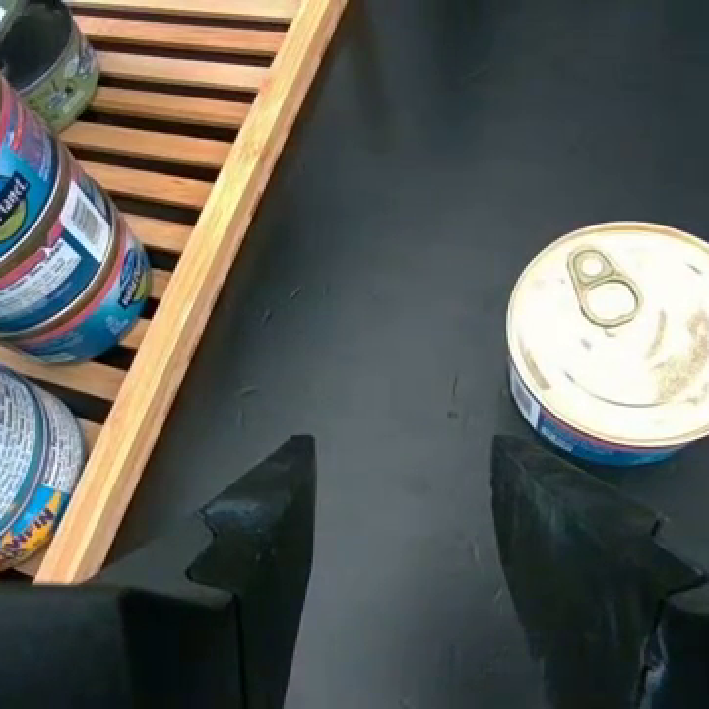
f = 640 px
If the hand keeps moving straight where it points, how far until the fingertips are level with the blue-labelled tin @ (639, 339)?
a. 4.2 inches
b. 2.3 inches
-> a
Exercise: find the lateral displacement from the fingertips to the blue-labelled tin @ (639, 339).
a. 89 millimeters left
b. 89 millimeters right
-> b
